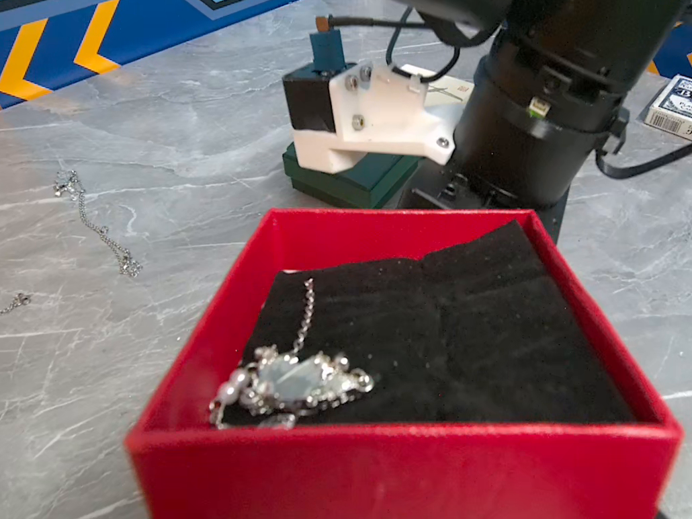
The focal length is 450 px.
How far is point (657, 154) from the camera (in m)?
0.441
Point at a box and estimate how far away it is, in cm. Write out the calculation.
Position in the image: (564, 472)
Edge pixels: (153, 396), (650, 385)
Size in pixels = √((650 − 153)² + (396 − 385)²) = 497 px
Real size ≈ 7.9 cm
Distance from the camera = focal length × real size / size in pixels = 450 × 7.9 / 497 = 7.2 cm
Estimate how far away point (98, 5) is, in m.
0.542
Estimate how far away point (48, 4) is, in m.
0.504
